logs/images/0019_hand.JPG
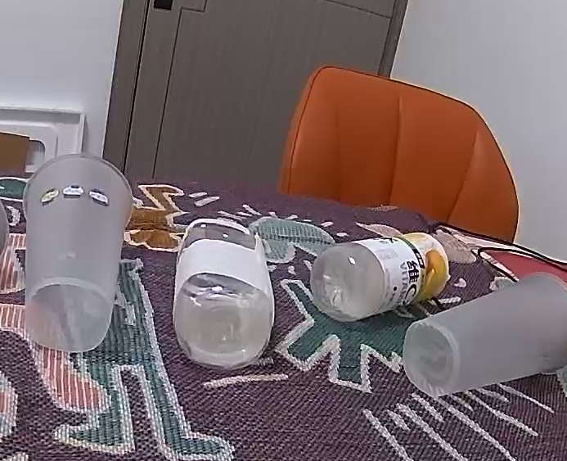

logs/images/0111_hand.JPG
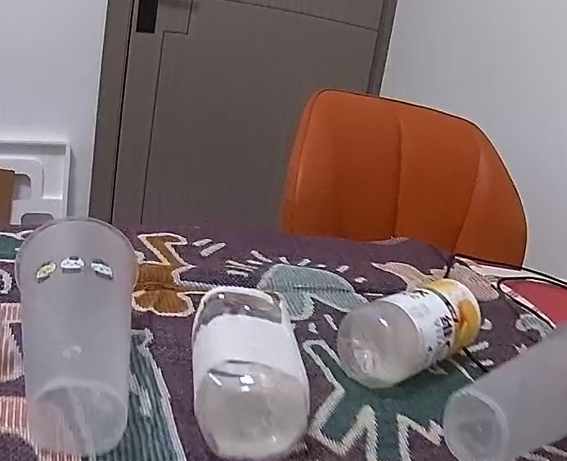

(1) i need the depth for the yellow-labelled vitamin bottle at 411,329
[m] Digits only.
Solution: 0.43
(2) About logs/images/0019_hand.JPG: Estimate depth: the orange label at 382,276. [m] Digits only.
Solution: 0.48
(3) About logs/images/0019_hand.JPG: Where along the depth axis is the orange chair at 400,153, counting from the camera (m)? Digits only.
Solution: 1.08
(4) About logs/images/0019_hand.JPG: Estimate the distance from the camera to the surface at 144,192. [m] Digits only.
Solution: 0.65
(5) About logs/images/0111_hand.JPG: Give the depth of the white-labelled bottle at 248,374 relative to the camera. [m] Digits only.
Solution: 0.32
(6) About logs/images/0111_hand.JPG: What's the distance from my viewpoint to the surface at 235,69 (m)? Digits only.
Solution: 1.81
